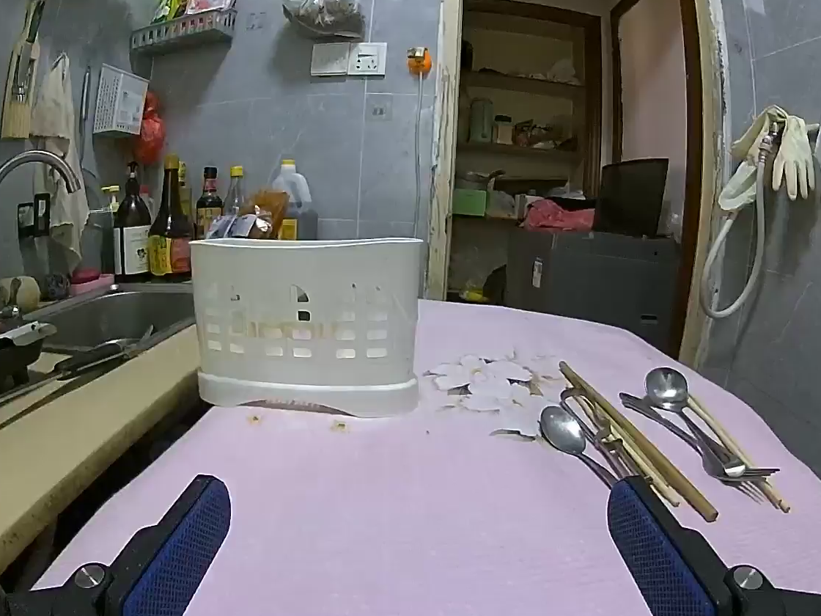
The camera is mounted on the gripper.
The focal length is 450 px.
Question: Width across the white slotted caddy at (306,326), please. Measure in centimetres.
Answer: 12.0 cm.

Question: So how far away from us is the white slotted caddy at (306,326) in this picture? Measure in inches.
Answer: 12.5 in.

